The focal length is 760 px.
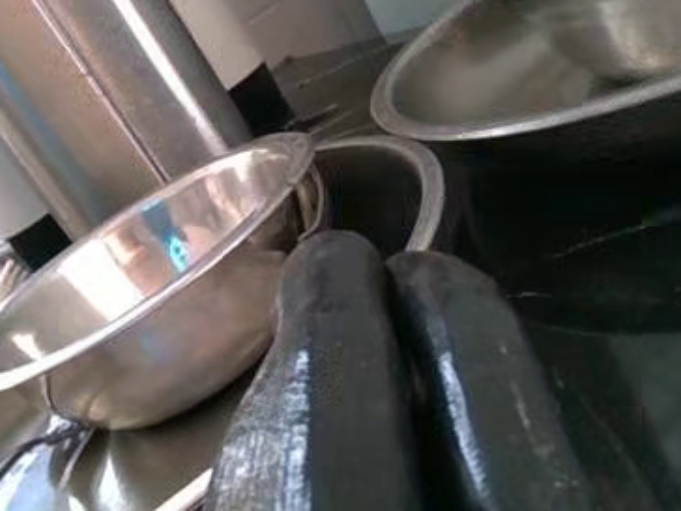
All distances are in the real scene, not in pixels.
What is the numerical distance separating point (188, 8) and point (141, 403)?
1.068 ft

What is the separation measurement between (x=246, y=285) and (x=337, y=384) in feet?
0.436

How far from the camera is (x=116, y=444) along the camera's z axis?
8.79 inches

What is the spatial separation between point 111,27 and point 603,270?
0.257 meters

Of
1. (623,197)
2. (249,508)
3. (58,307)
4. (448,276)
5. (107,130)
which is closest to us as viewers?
(249,508)

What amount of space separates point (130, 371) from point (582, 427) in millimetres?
150

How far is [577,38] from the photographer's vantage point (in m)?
0.226

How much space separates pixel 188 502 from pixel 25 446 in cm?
14.4

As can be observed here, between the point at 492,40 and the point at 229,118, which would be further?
the point at 229,118

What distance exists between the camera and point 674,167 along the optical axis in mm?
193

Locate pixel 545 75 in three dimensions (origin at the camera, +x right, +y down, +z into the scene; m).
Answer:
(0.068, -0.061, 0.260)

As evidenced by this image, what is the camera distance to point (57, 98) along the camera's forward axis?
13.36 inches

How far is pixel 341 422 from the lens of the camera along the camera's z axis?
2.38 inches

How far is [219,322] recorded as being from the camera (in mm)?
194

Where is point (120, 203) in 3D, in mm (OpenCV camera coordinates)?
(-105, -26, 358)

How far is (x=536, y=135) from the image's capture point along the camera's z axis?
0.192 m

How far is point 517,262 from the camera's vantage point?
193 millimetres

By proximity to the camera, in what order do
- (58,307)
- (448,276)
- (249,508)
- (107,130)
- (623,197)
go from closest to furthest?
1. (249,508)
2. (448,276)
3. (623,197)
4. (58,307)
5. (107,130)

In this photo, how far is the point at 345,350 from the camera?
6.7 cm

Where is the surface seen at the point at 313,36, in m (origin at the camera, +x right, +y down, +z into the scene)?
(-0.025, -0.199, 0.685)

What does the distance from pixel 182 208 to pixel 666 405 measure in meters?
0.180

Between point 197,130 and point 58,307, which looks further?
point 197,130

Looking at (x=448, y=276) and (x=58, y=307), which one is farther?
(x=58, y=307)
